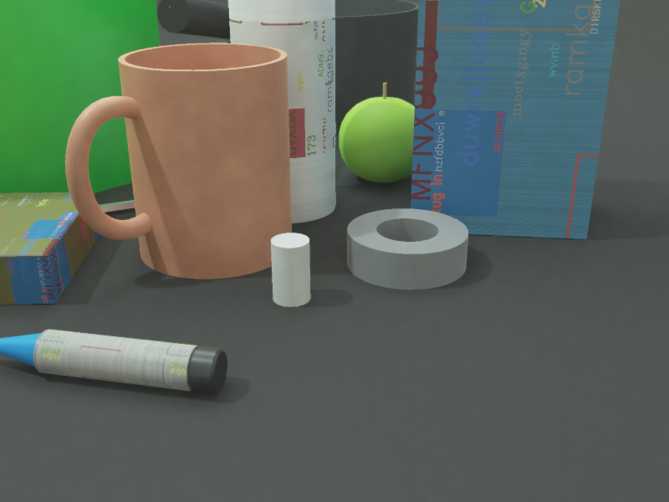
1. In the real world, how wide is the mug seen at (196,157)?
around 11 centimetres
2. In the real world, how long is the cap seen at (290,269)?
around 3 centimetres
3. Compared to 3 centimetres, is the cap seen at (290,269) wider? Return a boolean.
false
